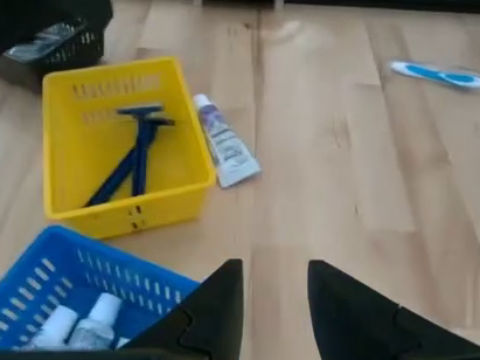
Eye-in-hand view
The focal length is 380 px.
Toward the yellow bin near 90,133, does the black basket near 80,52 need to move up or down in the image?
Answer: down
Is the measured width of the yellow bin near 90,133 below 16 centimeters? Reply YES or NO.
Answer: YES
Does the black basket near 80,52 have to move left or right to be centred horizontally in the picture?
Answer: right
